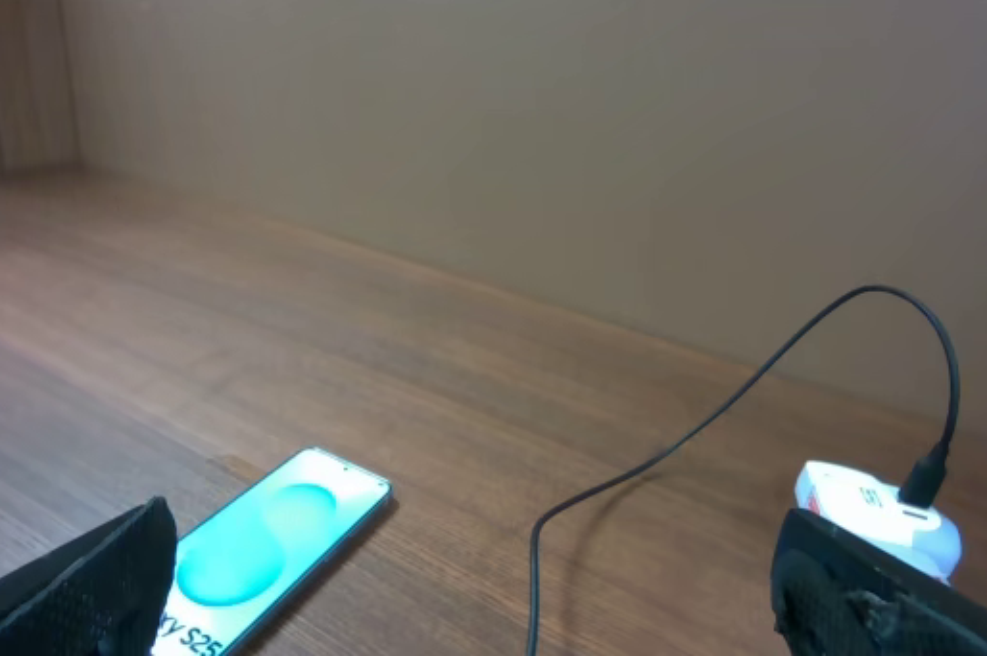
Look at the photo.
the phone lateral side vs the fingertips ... left
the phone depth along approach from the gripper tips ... 156 mm
